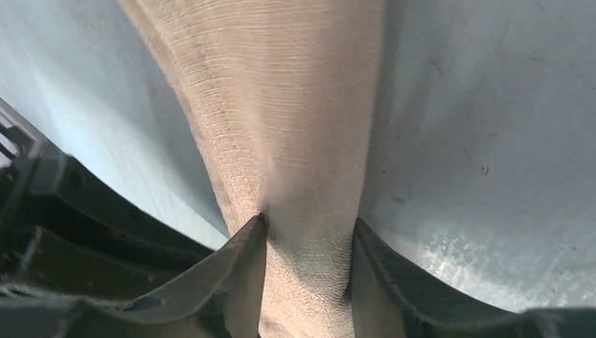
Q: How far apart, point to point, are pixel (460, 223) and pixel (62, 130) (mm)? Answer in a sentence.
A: The real-world distance between pixel (460, 223) and pixel (62, 130) is approximately 358 millimeters.
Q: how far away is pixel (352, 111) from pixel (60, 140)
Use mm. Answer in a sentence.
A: distance from pixel (60, 140) to pixel (352, 111) is roughly 361 millimeters
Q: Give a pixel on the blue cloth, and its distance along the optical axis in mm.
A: No blue cloth in view, so I can't say.
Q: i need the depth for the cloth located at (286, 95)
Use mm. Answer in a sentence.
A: The distance from the camera to the cloth located at (286, 95) is 120 millimeters.
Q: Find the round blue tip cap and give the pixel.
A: I don't see any round blue tip cap in this image.
